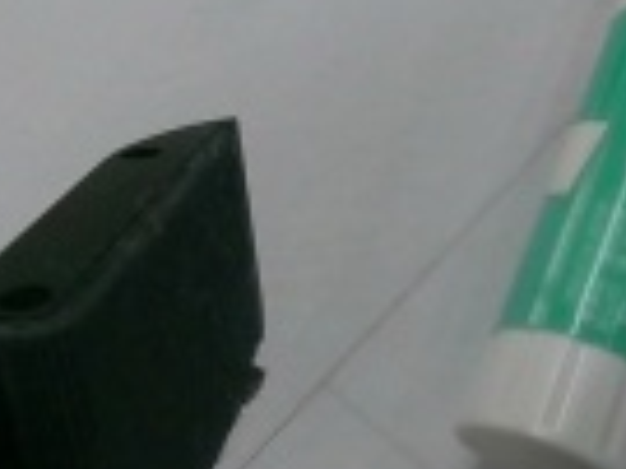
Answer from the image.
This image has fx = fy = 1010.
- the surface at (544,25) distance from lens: 17.9 cm
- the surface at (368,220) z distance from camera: 16.9 cm
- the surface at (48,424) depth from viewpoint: 7.7 cm
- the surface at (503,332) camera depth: 13.1 cm
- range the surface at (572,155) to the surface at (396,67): 5.1 cm
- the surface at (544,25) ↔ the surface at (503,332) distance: 7.2 cm
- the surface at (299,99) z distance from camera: 18.4 cm
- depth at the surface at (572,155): 13.9 cm
